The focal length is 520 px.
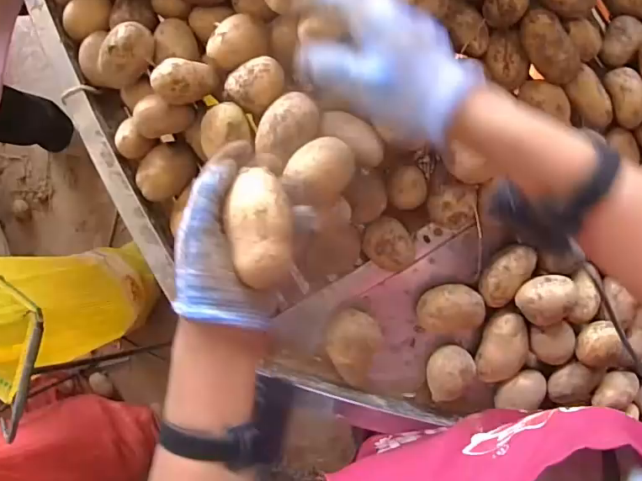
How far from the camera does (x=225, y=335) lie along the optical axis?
34.3cm

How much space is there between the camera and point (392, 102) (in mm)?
285

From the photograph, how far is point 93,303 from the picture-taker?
96.2 cm

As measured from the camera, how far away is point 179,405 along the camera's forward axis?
33.6cm

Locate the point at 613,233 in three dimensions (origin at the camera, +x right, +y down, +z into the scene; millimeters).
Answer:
(175, 1, 275)

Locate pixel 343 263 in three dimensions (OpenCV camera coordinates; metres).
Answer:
(0.022, 0.023, 0.514)

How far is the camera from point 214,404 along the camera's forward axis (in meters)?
0.34

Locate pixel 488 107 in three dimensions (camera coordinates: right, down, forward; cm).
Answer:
(9.5, -7.4, 27.6)

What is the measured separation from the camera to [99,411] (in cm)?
131.5

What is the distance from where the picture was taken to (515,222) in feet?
1.04

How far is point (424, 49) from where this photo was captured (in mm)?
286

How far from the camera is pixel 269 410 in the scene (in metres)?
0.39

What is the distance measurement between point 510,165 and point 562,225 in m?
0.05
